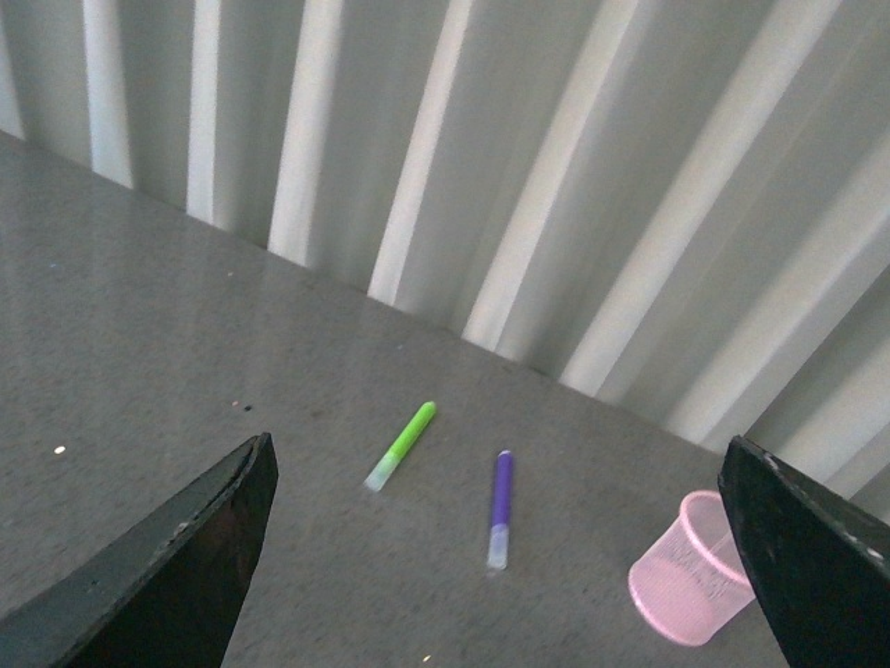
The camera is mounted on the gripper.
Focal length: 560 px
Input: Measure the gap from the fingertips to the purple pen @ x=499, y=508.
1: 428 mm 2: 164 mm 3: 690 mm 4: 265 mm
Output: 1
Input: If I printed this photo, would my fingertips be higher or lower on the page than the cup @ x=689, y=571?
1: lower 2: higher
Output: 2
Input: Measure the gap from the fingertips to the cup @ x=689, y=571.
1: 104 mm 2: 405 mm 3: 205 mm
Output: 2
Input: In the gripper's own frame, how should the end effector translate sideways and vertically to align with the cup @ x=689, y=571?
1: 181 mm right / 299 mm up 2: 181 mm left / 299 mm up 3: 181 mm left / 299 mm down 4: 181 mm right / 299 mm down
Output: 4
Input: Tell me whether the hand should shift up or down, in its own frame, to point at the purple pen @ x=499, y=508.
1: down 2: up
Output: 1
